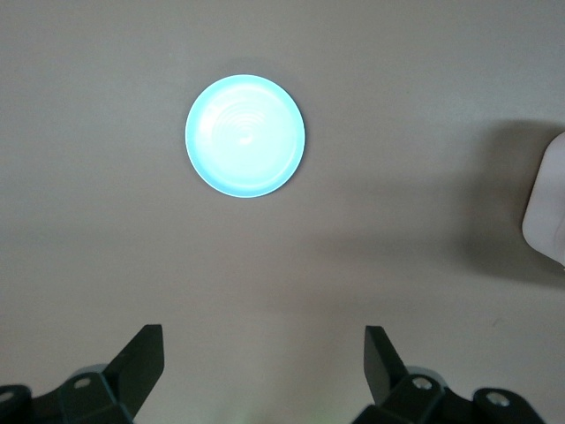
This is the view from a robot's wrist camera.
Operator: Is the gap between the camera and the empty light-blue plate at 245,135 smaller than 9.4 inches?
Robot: no
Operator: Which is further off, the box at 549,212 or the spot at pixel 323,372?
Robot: For the box at 549,212 versus the spot at pixel 323,372, the deeper object is the spot at pixel 323,372.
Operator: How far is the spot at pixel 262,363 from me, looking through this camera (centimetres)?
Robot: In this image, the depth of the spot at pixel 262,363 is roughly 63.2 centimetres.
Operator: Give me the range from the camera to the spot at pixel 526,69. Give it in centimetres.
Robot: Along the camera's viewing axis, the spot at pixel 526,69 is 50.9 centimetres out.
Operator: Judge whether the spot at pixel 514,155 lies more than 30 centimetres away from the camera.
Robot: yes
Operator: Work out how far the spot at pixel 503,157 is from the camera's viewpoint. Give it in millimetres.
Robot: The spot at pixel 503,157 appears at a camera distance of 536 millimetres.
